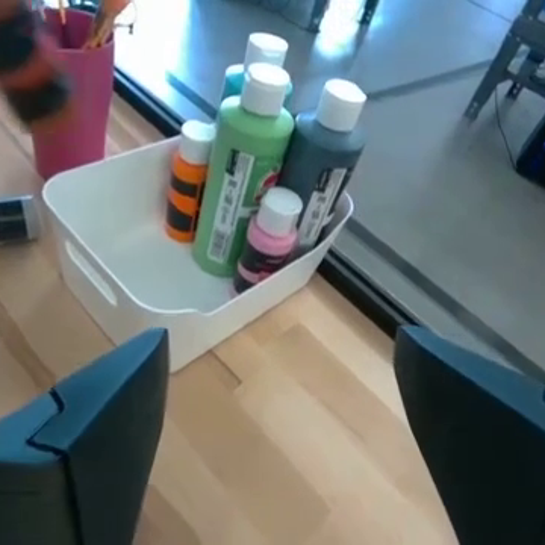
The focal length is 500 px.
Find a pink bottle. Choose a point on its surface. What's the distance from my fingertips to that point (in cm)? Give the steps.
Where the fingertips would meet: pixel (294, 352), depth ≈ 10.9 cm
Pink bottle: pixel (271, 233), depth ≈ 32.8 cm
Forward = object depth − fingertip depth = 32.8 − 10.9 = 21.9 cm
Right of the fingertips ≈ 0.6 cm
Down from the fingertips ≈ -4.1 cm
Distance = √(forward² + right² + down²) = √(21.9² + 0.6² + (-4.1)²) = 22.3 cm
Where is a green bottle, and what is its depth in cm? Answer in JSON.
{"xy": [255, 120], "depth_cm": 30.8}
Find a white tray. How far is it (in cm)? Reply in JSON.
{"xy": [96, 211], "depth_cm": 36.7}
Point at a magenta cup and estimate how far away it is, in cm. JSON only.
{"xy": [70, 146], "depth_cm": 41.1}
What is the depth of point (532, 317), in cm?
172.4
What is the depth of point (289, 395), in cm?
34.3
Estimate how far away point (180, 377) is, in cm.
33.5
